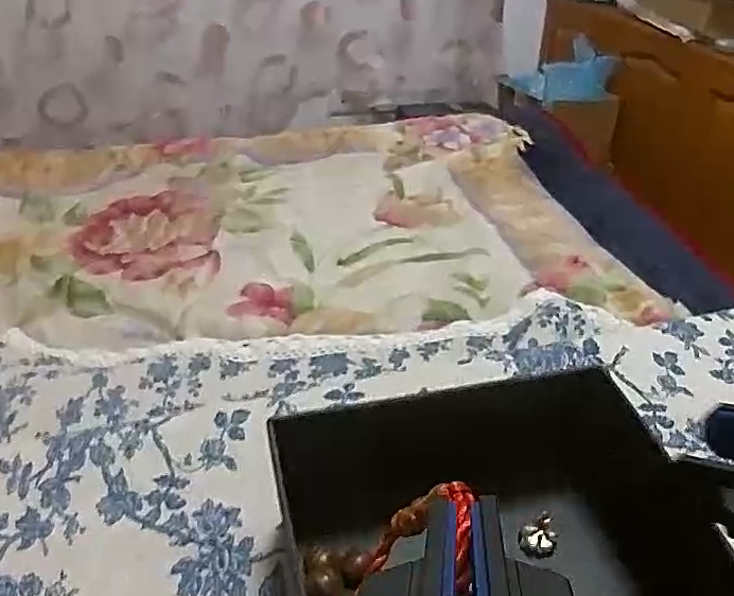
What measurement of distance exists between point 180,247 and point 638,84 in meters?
1.397

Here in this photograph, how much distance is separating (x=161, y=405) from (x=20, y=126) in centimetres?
155.4

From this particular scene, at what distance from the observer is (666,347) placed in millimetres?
340

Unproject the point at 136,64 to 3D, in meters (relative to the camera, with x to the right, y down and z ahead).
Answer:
(-0.703, -0.699, 1.786)

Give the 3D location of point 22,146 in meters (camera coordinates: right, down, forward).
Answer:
(-1.072, -0.477, 1.784)

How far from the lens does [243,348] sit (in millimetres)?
748

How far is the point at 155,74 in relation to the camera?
1826 mm

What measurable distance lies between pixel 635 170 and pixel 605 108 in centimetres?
20.6

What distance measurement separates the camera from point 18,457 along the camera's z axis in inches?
10.47

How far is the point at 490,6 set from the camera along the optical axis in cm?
198.7

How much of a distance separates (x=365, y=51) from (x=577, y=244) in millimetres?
1259

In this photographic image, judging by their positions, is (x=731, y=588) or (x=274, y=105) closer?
(x=731, y=588)

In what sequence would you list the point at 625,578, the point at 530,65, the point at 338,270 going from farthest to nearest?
the point at 530,65 → the point at 338,270 → the point at 625,578

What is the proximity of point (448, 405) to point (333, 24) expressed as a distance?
190.6cm

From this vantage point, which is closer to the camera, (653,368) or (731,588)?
(731,588)

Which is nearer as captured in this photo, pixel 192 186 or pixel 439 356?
pixel 439 356

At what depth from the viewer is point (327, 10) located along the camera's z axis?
6.168ft

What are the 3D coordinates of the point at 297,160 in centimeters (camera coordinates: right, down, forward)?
(-13.7, -26.4, 124.0)

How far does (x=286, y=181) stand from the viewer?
46.07 inches

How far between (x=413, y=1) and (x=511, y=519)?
1.972m

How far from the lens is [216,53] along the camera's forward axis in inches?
73.08

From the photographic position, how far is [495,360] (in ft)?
1.079

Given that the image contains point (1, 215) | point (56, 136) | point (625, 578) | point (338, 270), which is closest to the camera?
point (625, 578)
